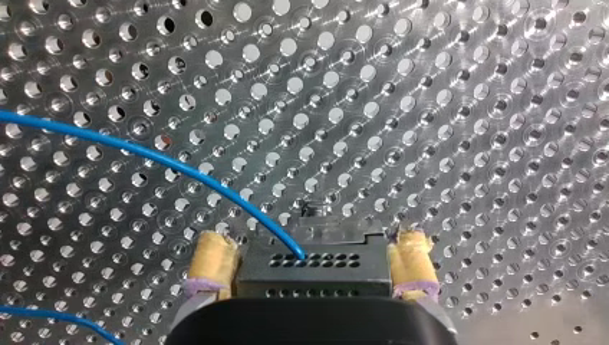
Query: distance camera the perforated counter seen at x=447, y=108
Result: 23.6 centimeters
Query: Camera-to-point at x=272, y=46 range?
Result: 22.2 centimeters
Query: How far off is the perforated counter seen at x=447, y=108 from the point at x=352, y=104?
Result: 5.2 centimeters
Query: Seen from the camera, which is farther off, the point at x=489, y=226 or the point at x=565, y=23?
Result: The point at x=489, y=226
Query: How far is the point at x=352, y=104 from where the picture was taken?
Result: 23.4 centimeters
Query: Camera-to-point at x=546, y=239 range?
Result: 27.1 centimeters
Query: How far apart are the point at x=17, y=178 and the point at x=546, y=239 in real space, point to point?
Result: 32.0 centimeters
